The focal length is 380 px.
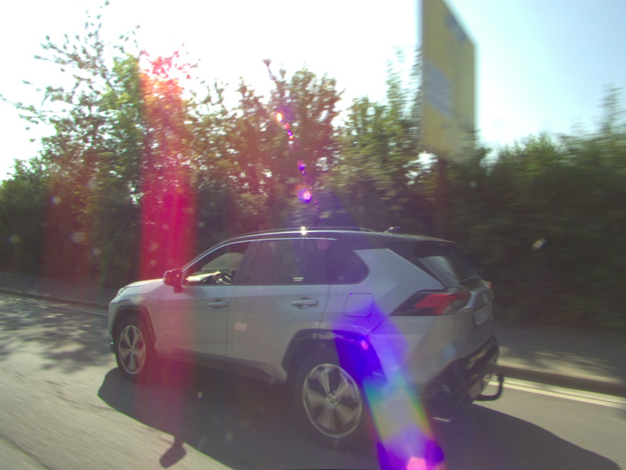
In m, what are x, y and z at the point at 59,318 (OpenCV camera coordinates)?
(-5.52, 1.75, 8.59)

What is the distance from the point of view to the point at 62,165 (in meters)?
15.9

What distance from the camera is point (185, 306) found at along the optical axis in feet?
12.7

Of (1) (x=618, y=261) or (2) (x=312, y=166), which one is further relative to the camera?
(2) (x=312, y=166)

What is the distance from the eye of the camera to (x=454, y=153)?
796 cm

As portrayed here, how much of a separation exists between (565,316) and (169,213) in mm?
10818

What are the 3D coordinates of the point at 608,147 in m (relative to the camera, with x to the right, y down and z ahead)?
(5.84, -1.67, 7.38)

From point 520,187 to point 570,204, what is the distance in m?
0.85

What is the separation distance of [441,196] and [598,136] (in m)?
3.23

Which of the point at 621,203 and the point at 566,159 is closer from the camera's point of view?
the point at 621,203

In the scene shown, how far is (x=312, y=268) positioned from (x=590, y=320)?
18.2 feet

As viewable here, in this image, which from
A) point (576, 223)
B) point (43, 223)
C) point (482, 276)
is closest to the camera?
point (482, 276)

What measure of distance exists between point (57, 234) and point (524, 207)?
18.4 meters

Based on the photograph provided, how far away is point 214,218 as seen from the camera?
38.2 ft

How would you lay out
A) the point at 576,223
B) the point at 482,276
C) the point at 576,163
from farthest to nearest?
the point at 576,163 → the point at 576,223 → the point at 482,276

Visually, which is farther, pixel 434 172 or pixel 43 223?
pixel 43 223

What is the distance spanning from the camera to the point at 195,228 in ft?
40.1

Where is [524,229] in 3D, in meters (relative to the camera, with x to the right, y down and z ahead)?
(3.83, -0.09, 6.79)

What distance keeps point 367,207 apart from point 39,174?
15.7 metres

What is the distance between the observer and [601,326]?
5.99 m

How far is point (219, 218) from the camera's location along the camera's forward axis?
459 inches

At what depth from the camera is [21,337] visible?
264 inches

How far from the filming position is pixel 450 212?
7558mm
